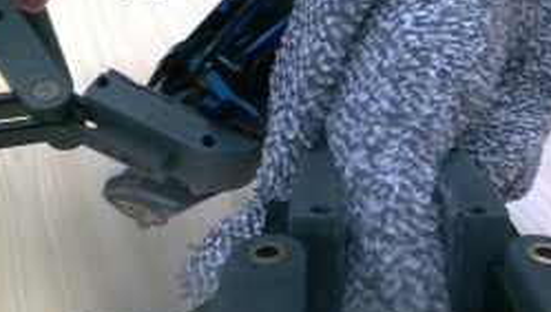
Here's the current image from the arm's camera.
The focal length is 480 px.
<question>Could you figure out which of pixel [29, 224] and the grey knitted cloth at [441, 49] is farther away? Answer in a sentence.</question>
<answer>Of pixel [29, 224] and the grey knitted cloth at [441, 49], the more remote from the camera is pixel [29, 224].</answer>
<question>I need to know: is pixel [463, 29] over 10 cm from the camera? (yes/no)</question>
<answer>No</answer>
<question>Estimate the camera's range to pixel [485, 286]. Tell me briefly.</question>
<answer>Pixel [485, 286] appears at a camera distance of 7.3 cm.</answer>
